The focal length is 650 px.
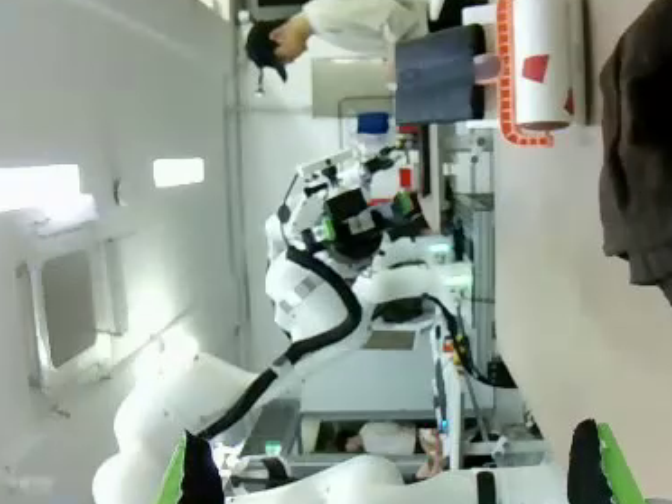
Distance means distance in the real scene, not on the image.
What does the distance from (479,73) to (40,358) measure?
2.626m

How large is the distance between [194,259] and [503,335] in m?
4.179

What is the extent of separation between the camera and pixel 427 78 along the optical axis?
570mm

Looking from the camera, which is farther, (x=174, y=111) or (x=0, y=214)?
(x=174, y=111)

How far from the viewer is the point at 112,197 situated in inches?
139.99

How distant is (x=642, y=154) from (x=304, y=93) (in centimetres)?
603.6

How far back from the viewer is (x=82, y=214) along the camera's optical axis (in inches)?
126.68

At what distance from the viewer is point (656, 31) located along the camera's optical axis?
298 millimetres

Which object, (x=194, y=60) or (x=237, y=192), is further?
(x=237, y=192)

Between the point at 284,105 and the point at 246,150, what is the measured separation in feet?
1.839

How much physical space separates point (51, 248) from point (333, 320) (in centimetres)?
241.3

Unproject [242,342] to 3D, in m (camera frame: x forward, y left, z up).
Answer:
(5.934, 0.847, -0.818)

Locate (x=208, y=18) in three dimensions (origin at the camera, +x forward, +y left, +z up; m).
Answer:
(5.396, 1.110, 2.000)

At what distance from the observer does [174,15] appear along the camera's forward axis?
454.3 cm

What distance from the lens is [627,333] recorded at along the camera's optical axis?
0.420 meters

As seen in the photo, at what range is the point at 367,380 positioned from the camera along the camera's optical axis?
234.14 inches

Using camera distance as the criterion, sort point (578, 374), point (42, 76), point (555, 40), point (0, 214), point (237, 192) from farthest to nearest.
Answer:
point (237, 192)
point (42, 76)
point (0, 214)
point (578, 374)
point (555, 40)

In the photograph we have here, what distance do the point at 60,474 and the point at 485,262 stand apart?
213.3cm

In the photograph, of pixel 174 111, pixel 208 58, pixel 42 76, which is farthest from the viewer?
pixel 208 58

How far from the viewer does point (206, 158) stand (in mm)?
5252

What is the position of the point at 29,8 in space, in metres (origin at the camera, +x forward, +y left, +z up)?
(2.639, 1.397, 1.095)

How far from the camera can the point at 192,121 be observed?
4939mm

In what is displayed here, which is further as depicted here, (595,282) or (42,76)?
(42,76)
